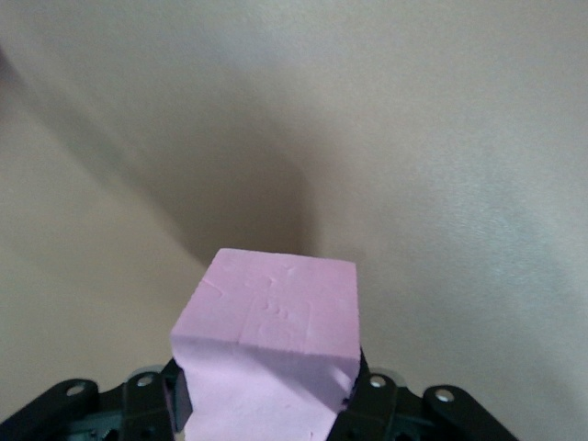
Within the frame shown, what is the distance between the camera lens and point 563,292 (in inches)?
7.88

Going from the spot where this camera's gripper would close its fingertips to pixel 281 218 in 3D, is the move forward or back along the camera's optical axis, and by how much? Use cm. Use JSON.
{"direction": "forward", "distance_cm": 4.0}

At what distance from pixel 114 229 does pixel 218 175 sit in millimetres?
81

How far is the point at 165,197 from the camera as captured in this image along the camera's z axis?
8.25 inches

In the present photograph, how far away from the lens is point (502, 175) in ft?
0.585

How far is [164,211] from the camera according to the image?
213 mm

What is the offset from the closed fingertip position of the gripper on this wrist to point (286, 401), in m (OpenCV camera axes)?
(0.007, -0.001, -0.040)

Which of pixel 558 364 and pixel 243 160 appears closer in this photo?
pixel 243 160

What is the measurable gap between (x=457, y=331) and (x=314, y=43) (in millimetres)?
185

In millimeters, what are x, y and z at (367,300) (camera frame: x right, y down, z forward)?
(43, 47, 220)

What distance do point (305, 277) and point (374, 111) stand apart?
0.290 ft

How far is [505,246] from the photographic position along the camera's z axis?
0.635ft

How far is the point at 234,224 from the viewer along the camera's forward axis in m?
0.211

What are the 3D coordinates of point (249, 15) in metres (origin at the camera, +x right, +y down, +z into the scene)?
(-0.022, -0.097, 0.164)

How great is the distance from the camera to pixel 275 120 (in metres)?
0.182

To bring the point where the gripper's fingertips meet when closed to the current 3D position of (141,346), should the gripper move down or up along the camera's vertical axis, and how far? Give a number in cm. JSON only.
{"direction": "down", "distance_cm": 2.9}

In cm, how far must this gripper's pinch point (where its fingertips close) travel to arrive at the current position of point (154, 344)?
13.7

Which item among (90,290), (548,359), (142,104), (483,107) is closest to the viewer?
(483,107)

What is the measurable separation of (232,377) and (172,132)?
0.132 metres

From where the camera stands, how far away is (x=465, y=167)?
179mm

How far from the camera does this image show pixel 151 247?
22.5cm

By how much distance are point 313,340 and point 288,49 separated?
132mm

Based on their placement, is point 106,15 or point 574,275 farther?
point 574,275

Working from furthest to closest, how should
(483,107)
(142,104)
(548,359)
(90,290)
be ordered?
(90,290) > (548,359) > (142,104) > (483,107)

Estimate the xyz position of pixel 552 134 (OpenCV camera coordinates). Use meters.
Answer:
(0.121, -0.043, 0.168)

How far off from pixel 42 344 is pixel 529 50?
36.8 centimetres
